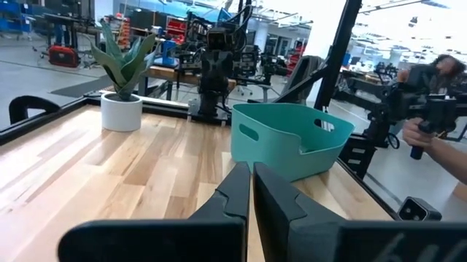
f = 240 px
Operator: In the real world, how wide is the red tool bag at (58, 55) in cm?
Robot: 33.7cm, roughly.
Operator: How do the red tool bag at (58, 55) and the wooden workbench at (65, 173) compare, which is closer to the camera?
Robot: The wooden workbench is nearer.
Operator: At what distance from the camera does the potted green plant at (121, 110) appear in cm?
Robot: About 56.9cm.
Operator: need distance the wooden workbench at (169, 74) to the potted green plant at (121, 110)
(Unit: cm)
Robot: My estimate is 119.6cm.
